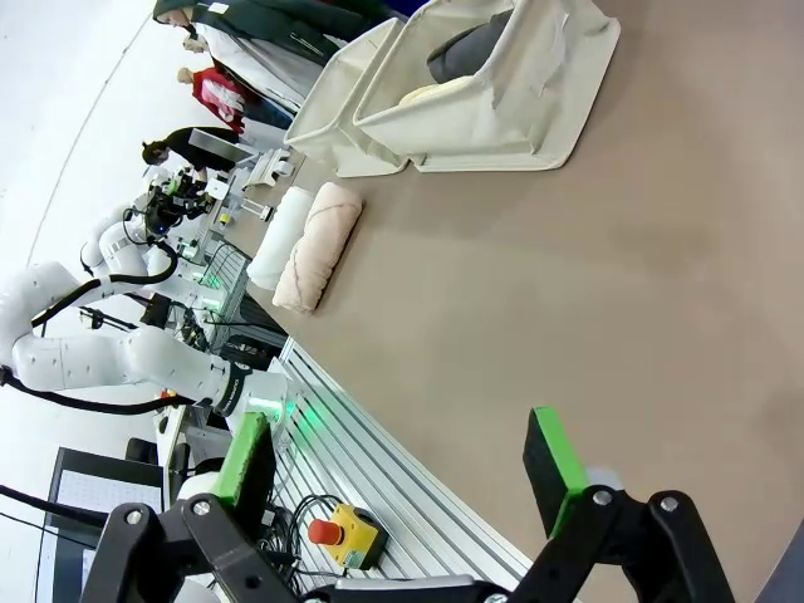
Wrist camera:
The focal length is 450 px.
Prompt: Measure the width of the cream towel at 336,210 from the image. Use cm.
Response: 7.3

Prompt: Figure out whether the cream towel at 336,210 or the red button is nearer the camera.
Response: red button

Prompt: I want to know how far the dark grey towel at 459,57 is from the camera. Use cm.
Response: 47.9

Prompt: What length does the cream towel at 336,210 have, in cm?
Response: 20.6

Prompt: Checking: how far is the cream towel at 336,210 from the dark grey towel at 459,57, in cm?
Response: 30.7

